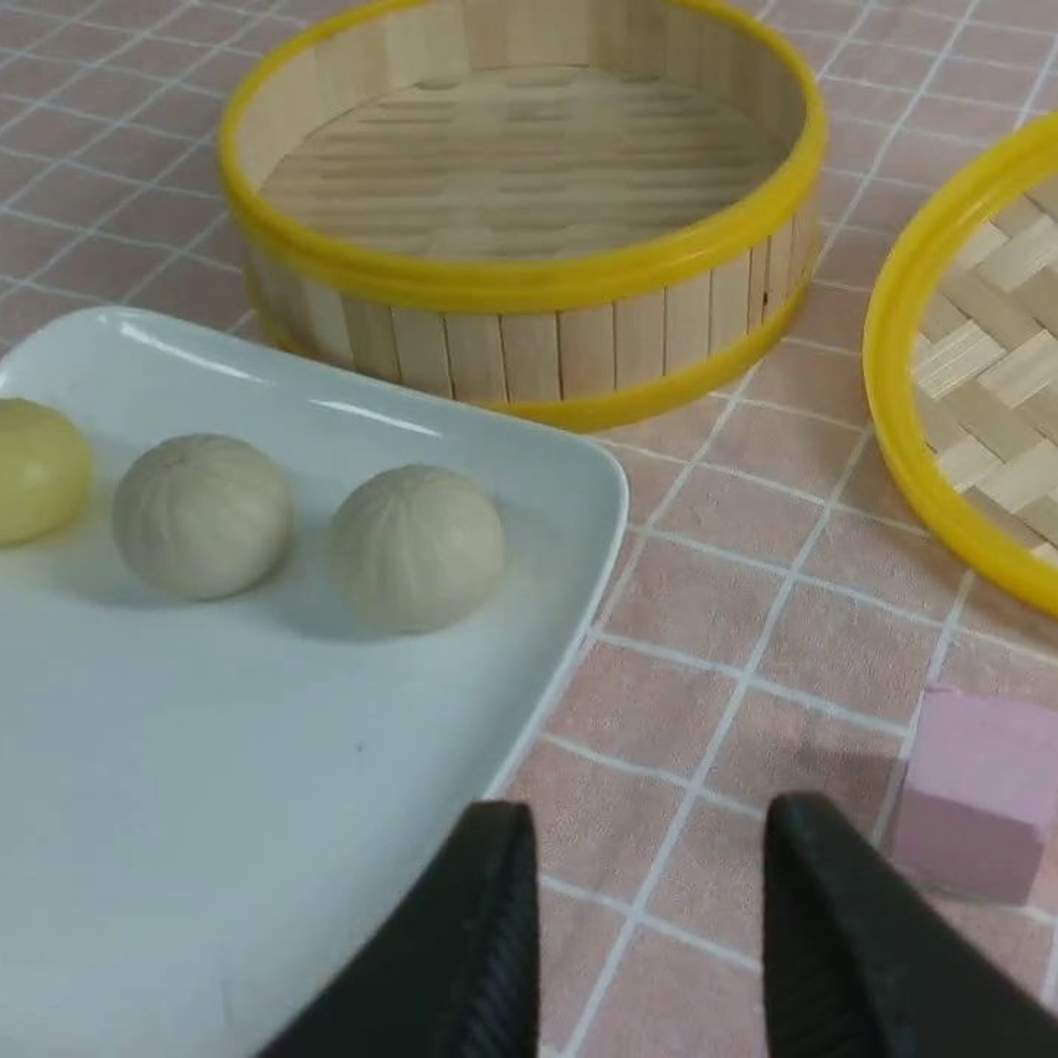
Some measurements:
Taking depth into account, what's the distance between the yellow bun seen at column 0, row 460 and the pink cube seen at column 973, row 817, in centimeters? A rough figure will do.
30 cm
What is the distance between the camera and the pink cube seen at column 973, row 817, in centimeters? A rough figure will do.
31 cm
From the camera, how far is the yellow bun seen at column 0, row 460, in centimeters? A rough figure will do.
40 cm
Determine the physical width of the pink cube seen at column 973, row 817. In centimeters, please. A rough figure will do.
3 cm
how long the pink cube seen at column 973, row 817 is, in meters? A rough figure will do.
0.05 m
